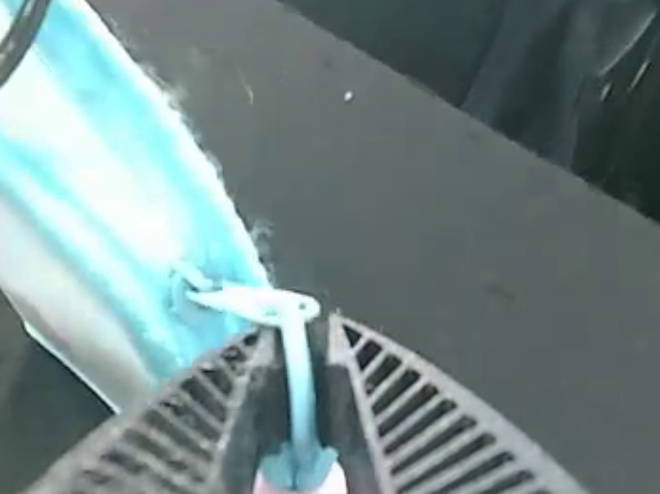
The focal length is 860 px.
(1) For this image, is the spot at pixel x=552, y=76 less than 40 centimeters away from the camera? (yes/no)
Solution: no
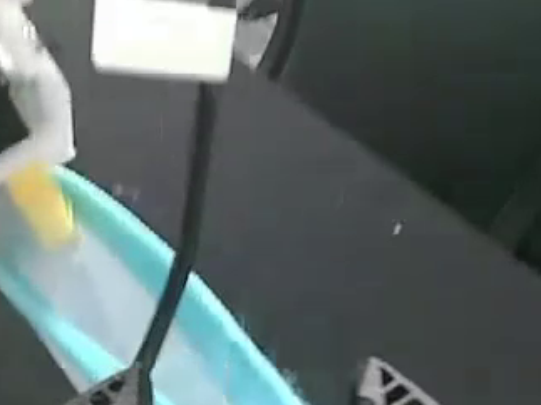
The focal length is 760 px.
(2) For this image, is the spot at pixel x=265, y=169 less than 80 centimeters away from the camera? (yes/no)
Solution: yes
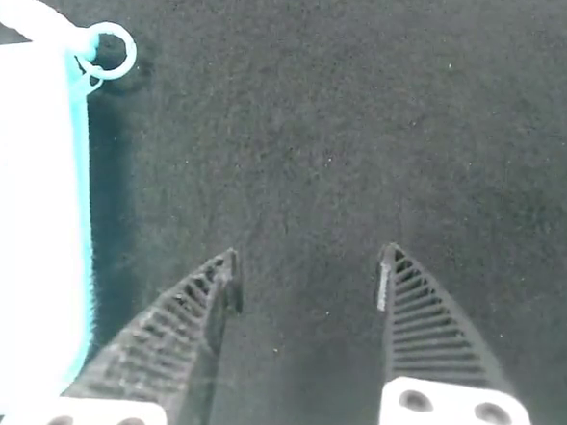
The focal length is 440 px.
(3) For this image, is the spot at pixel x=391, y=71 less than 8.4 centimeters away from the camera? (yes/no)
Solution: no
